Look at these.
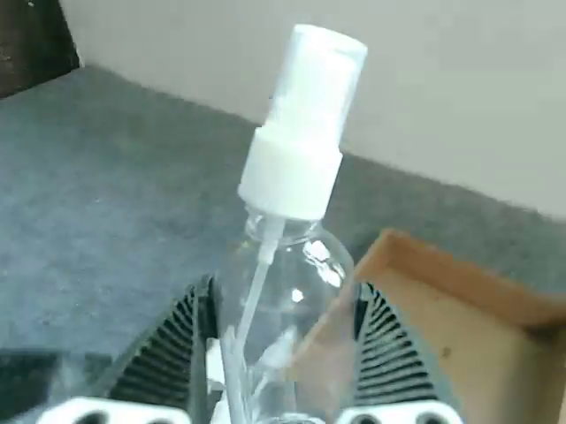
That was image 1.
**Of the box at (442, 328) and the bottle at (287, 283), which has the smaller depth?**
The bottle

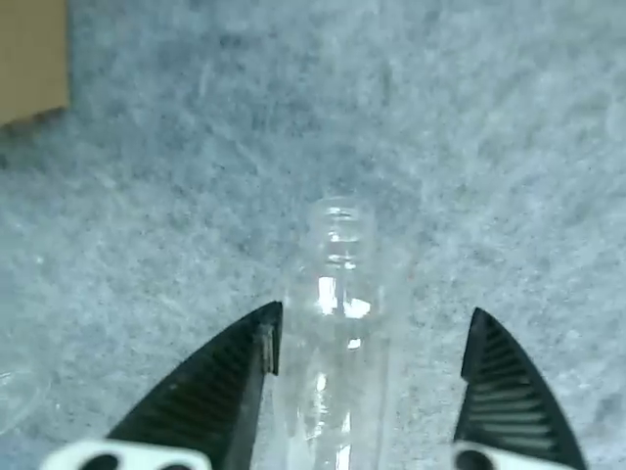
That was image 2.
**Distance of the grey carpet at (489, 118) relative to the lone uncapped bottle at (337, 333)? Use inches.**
3 inches

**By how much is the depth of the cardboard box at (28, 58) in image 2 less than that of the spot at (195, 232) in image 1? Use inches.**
11 inches

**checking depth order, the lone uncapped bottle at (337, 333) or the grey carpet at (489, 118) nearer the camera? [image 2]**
The grey carpet

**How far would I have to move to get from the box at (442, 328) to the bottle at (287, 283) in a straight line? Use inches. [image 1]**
10 inches

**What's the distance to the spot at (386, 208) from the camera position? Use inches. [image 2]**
6 inches

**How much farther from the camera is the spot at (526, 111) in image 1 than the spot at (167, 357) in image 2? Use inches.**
7 inches

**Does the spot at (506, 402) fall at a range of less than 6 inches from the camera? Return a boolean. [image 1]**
False

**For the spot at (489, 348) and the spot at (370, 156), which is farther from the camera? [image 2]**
The spot at (370, 156)

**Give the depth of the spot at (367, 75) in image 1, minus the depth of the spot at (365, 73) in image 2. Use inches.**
11 inches

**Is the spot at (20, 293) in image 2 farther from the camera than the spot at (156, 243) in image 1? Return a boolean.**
False

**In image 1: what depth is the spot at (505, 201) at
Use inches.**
17 inches

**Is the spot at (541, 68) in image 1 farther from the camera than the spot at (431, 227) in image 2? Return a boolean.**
True

